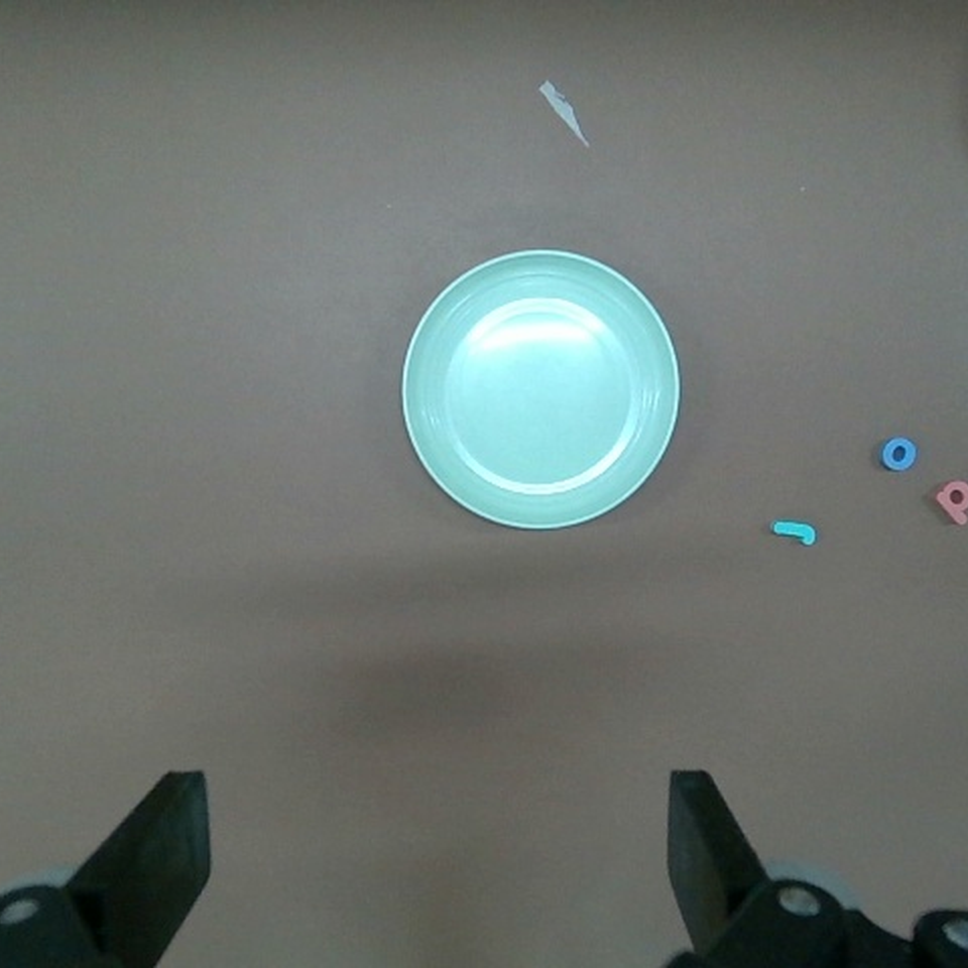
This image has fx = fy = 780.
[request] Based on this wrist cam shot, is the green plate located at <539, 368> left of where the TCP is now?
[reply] No.
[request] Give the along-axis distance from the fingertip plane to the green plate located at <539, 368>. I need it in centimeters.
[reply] 42.1 cm more.
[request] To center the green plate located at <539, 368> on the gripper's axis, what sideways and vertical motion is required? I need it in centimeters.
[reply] You'd move 4.6 cm to the right and 11.7 cm up.
